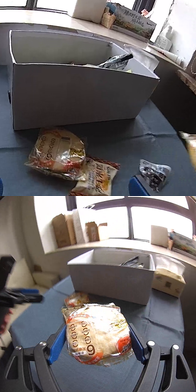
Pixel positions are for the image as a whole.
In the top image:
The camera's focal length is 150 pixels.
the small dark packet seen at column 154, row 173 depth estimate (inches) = 9.2
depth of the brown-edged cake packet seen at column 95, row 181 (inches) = 7.2
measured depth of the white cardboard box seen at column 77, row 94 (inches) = 9.4
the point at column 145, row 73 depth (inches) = 13.8
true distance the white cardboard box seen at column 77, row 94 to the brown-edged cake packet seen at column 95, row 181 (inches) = 5.2
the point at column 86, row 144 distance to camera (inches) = 9.9
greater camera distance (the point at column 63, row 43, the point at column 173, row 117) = point at column 173, row 117
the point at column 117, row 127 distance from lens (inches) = 12.7
